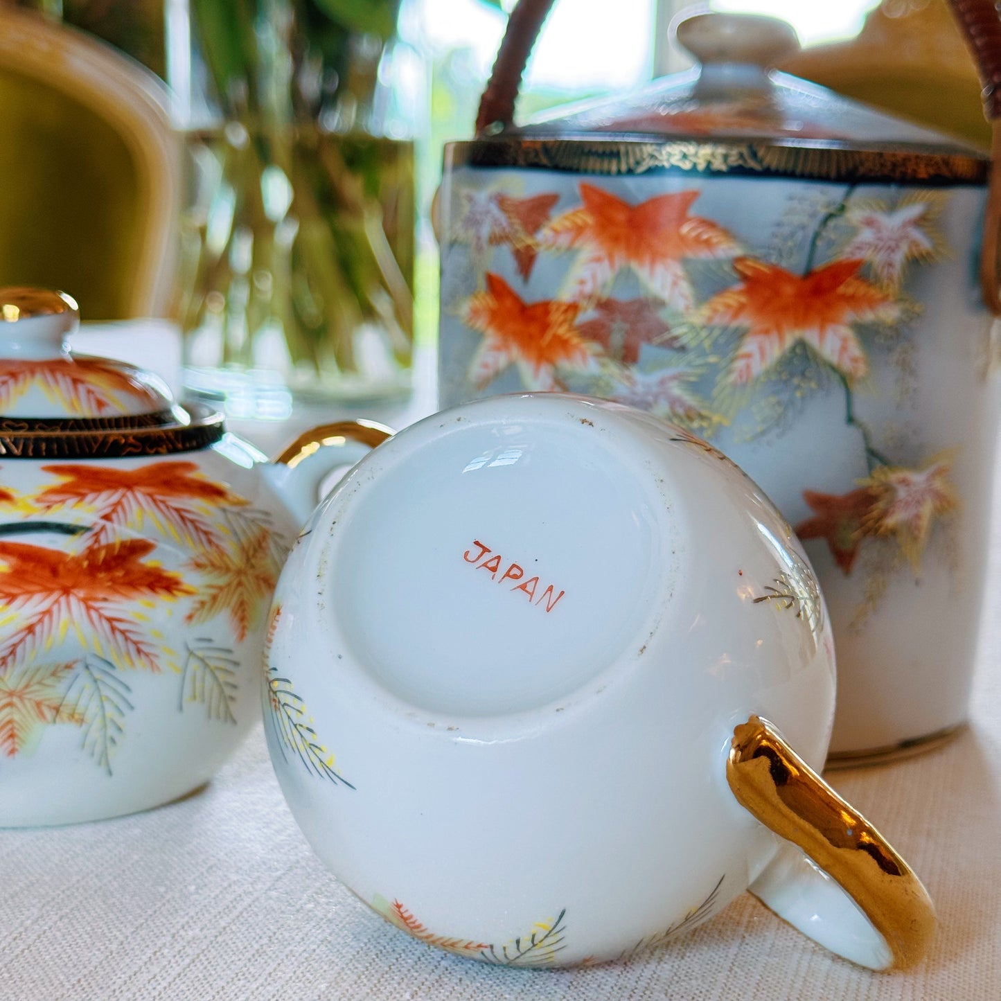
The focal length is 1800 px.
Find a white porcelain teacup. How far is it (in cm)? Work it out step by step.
Location: (569, 695)
Endpoints: (314, 515), (920, 945)
Size in the image = sqrt((920 - 314)^2 + (945 - 515)^2) = 743 px
Physical size ≈ 11.3 cm
Depth = focal length * physical size / size in the image = 1800 * 11.3 / 743 = 27.4 cm
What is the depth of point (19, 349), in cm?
32.5
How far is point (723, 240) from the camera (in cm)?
33.5
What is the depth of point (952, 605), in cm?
36.2
